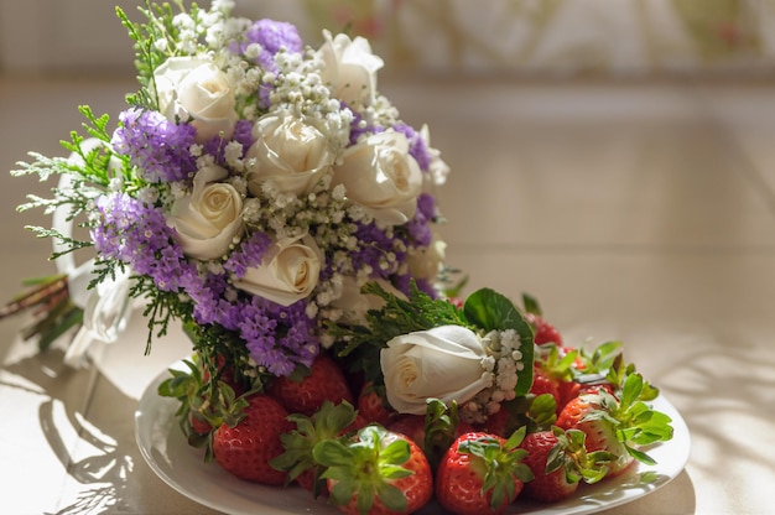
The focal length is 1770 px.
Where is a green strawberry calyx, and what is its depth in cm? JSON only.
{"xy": [311, 437], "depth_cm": 77.8}
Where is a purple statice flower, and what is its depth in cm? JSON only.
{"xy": [140, 240], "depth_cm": 79.9}
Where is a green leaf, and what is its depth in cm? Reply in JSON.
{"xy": [503, 320], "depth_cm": 81.6}
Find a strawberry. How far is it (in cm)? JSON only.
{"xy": [618, 422], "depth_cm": 78.6}
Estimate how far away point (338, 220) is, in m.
0.82
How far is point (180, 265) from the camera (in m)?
0.80
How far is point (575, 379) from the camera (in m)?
0.85
